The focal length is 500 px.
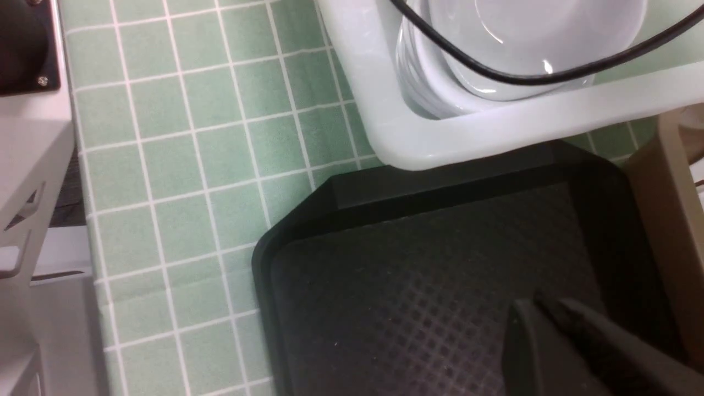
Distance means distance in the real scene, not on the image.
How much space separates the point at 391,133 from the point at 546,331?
17.6 cm

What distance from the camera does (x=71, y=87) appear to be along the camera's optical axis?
0.38 metres

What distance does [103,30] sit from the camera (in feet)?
1.26

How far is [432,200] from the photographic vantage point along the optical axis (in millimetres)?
372

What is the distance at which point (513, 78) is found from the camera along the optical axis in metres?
0.31

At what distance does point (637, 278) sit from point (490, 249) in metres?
0.12

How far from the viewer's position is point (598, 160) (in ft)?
1.29

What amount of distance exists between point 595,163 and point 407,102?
0.669 ft

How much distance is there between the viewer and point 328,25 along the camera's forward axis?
264 mm

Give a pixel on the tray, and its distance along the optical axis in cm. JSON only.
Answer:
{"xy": [413, 285], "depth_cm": 37.3}

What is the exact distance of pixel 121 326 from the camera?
1.135ft

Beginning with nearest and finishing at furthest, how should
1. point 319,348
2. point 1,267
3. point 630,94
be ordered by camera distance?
point 630,94
point 319,348
point 1,267

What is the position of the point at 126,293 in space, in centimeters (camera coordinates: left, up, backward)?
(16.5, -6.1, -35.0)

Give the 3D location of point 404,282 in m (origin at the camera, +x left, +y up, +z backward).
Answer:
(-0.032, -0.056, -0.372)

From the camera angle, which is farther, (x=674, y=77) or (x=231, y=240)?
(x=231, y=240)

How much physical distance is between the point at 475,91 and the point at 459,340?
0.18 m

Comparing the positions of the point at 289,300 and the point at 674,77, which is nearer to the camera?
the point at 674,77

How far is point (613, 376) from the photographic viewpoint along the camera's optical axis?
79mm
